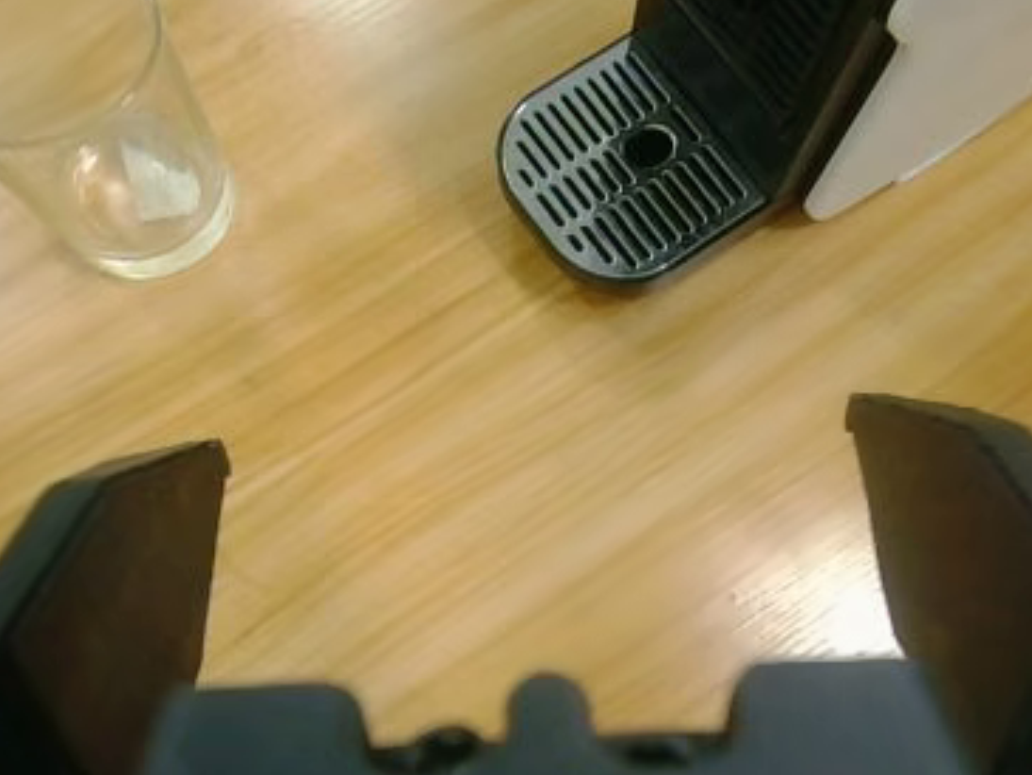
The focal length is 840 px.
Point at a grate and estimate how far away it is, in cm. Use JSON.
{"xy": [614, 171], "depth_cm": 29.9}
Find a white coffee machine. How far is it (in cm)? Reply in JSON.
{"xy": [855, 7], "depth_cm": 21.5}
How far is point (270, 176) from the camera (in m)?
0.319
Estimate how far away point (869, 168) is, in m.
0.293
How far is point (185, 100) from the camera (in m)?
0.262
